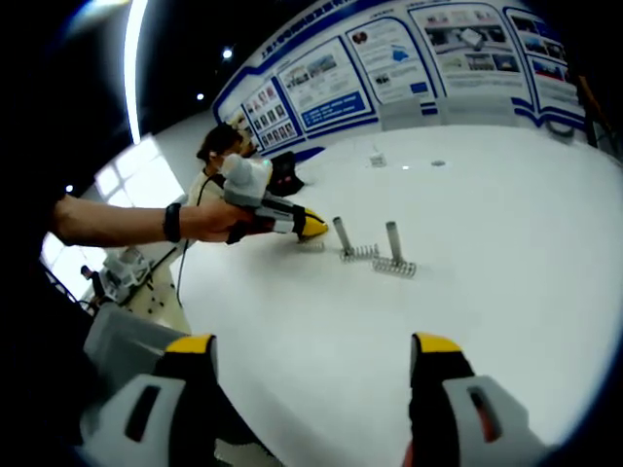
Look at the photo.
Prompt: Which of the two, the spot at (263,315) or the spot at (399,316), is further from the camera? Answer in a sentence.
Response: Seen from the camera, of the spot at (263,315) and the spot at (399,316) the further one is the spot at (263,315).

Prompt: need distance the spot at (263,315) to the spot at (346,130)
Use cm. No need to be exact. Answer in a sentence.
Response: The segment joining the spot at (263,315) and the spot at (346,130) has a length of 257 centimeters.

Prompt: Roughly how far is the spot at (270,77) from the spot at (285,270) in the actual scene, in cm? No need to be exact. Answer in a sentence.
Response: A straight line from the spot at (270,77) to the spot at (285,270) would be 317 centimeters long.

